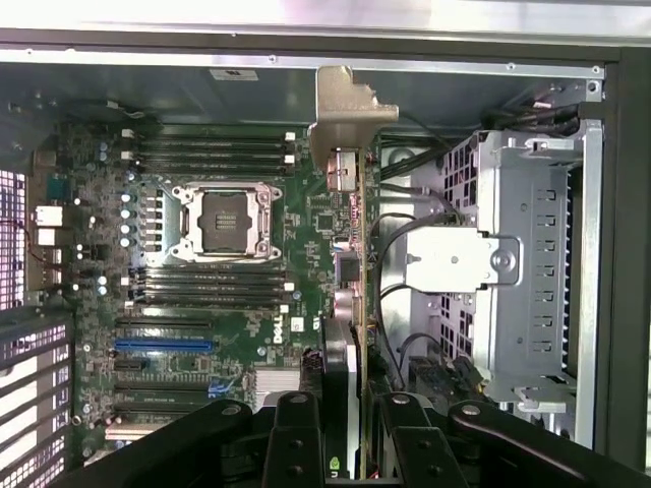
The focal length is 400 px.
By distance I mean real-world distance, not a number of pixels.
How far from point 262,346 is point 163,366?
3.80 inches

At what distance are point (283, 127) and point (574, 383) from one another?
0.315 metres

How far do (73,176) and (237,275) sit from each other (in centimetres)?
18.1

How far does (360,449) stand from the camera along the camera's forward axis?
0.132 meters

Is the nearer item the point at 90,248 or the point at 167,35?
the point at 167,35

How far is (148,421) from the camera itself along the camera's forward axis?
0.376 m

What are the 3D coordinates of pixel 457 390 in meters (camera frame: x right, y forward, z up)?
(0.098, 0.293, -0.105)

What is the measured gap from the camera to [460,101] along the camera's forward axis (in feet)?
0.961

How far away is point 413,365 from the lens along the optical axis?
0.319m

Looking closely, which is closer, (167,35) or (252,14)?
(167,35)

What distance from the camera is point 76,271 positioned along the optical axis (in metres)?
0.372

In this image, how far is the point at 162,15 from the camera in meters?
0.387

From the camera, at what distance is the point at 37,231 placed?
34.5 cm

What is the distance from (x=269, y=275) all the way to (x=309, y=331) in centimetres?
6.6

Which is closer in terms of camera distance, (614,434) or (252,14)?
(614,434)

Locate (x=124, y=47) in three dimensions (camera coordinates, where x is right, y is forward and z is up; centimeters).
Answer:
(-11.5, 22.8, 11.6)

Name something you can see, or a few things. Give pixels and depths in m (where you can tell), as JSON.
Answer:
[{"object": "silver drive cage", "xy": [529, 264], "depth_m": 0.299}, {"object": "gpu", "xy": [351, 245]}, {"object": "motherboard", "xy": [204, 255], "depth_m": 0.373}]

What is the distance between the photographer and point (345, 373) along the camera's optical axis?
0.132 metres
